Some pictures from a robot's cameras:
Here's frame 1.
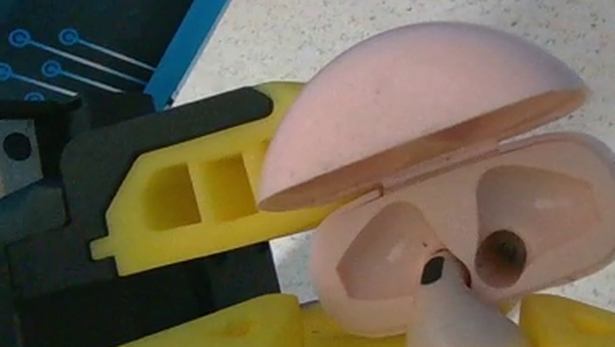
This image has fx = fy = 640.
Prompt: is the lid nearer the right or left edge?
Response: right

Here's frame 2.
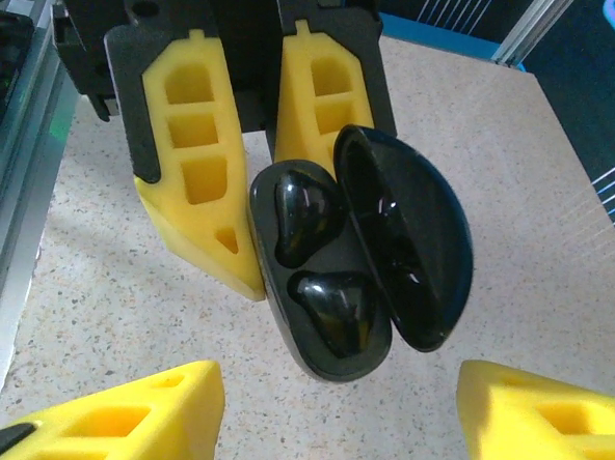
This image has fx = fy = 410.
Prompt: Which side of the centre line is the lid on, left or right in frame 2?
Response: right

